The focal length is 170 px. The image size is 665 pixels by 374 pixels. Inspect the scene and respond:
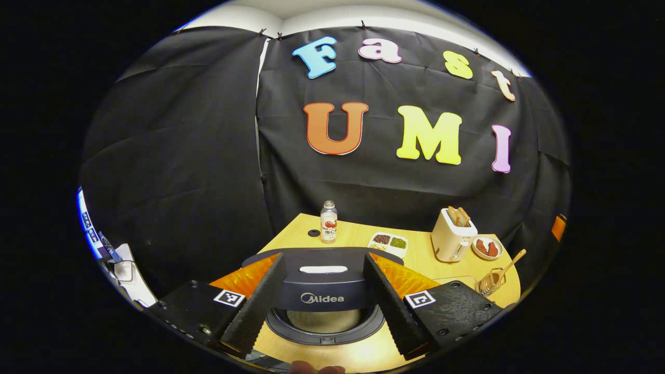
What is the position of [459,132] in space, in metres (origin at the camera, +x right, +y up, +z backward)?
(0.597, 0.302, -0.565)

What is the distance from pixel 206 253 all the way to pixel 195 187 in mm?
384

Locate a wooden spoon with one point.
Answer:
(510, 262)

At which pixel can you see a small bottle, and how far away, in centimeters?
(328,222), 56.3 centimeters

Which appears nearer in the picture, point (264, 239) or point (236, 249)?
point (236, 249)

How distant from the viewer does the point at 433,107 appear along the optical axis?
1.885 feet

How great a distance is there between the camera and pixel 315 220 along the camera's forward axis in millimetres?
757

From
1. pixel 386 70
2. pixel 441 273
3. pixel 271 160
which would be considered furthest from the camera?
pixel 271 160

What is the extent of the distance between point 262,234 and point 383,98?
1.094 m

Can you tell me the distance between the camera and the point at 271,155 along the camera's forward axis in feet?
2.843

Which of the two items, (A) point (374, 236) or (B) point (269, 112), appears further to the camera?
(B) point (269, 112)

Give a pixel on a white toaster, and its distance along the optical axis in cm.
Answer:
(451, 236), 40.9 cm

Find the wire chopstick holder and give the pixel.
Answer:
(490, 283)

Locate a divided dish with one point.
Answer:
[387,243]

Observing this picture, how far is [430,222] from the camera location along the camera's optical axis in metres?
0.724

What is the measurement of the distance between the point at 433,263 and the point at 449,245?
0.097 m

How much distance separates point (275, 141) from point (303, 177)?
261mm

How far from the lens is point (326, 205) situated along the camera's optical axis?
567 mm

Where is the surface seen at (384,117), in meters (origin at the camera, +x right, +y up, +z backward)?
(0.240, 0.370, -0.671)

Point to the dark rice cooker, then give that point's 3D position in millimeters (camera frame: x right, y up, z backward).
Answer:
(323,298), at (-7, -109, -115)

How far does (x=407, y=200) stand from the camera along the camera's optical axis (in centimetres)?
73.0

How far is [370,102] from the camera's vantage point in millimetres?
663

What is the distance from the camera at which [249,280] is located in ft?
0.299
